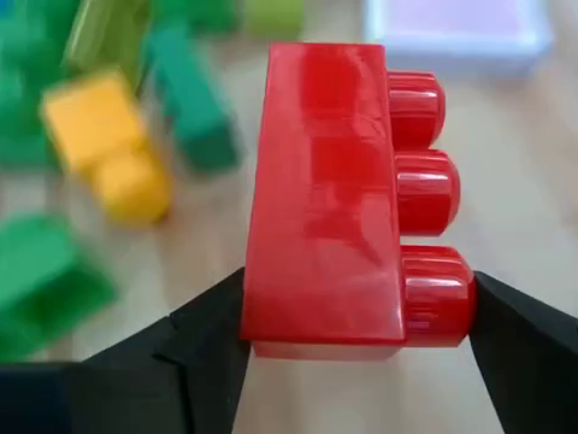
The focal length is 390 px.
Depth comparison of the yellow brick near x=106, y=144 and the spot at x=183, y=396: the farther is the yellow brick near x=106, y=144.
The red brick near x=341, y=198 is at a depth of 0.097 m.
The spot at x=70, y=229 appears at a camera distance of 0.175 m.
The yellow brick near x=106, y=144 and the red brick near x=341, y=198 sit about 0.105 m from each other.
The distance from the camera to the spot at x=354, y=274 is 0.088 m.
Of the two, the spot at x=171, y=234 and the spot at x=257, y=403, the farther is the spot at x=171, y=234.
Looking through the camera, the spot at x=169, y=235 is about 0.172 m away.
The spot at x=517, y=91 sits 0.200 m from the camera.
